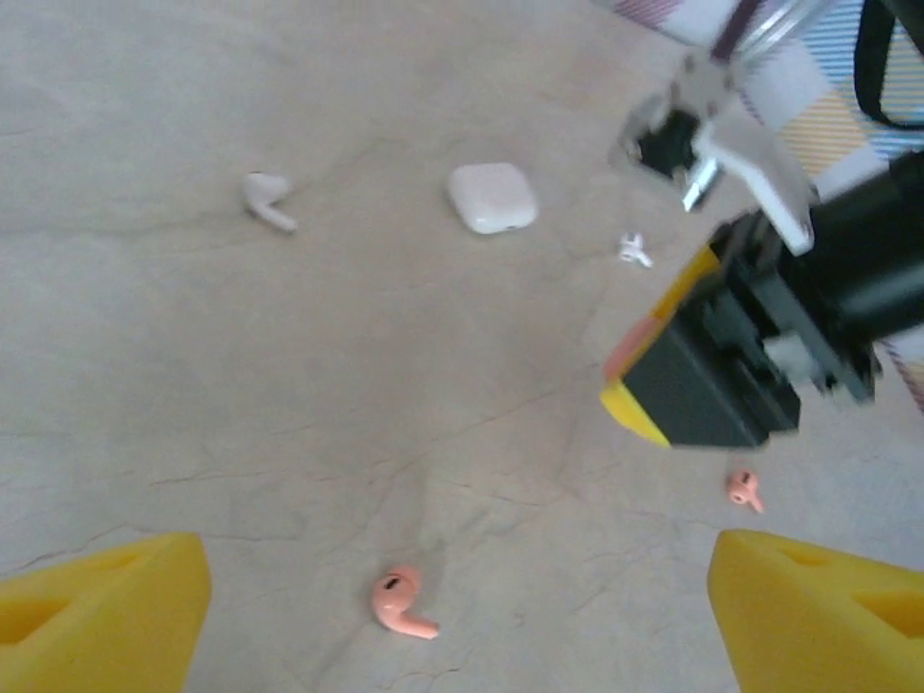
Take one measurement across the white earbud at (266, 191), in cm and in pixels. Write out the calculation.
True size ≈ 2.5 cm
Edge pixels: (263, 173), (273, 225)
Apparent size = sqrt((273 - 263)^2 + (225 - 173)^2) = 53 px
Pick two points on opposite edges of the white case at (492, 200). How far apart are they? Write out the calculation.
True size ≈ 4.5 cm
Edge pixels: (485, 164), (499, 233)
Apparent size = sqrt((499 - 485)^2 + (233 - 164)^2) = 70 px
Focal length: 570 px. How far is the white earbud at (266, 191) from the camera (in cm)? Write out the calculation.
Depth = focal length * true size / apparent size = 570 * 2.5 / 53 = 26.9 cm
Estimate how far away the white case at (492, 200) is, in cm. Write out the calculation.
Depth = focal length * true size / apparent size = 570 * 4.5 / 70 = 36.6 cm
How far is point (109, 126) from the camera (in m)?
0.249
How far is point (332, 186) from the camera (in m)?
0.303
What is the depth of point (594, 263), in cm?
40.0
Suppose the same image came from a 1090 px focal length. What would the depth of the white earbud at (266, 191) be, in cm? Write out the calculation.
Depth = focal length * true size / apparent size = 1090 * 2.5 / 53 = 51.4 cm
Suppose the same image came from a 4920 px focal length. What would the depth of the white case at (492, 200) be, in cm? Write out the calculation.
Depth = focal length * true size / apparent size = 4920 * 4.5 / 70 = 316.3 cm
